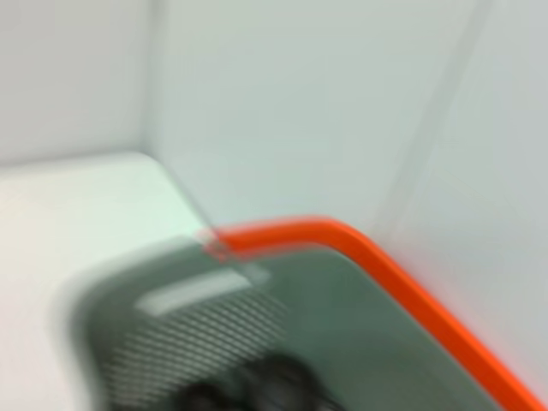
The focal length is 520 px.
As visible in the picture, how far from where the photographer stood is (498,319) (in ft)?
1.249

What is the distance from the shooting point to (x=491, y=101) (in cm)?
34.5

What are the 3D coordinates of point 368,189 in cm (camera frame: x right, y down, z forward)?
(7.9, -1.7, 45.9)

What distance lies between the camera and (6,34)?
566 millimetres

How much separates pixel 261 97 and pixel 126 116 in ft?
0.829

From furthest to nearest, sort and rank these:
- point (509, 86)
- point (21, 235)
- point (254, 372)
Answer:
point (21, 235) > point (254, 372) > point (509, 86)

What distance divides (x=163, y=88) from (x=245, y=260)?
15.22 inches

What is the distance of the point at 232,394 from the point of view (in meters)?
0.496

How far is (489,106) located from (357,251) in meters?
0.163

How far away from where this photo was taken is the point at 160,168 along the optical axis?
77.7 centimetres

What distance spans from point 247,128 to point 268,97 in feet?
0.201

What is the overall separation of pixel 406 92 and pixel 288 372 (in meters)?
0.275

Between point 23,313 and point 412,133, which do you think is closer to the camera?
point 412,133

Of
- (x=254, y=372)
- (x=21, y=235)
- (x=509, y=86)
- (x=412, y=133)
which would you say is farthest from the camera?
(x=21, y=235)

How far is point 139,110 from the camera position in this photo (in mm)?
724

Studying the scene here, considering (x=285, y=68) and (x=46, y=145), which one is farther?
(x=46, y=145)

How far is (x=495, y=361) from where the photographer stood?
37.9 centimetres

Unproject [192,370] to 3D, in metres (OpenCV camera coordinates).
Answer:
(-0.078, 0.145, 0.468)

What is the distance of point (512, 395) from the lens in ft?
1.198

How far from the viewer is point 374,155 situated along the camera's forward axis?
0.443 metres

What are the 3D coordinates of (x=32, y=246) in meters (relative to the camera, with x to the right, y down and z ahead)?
(-0.284, 0.043, 0.602)

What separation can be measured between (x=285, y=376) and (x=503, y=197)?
256 millimetres

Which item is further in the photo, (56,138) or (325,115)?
(56,138)
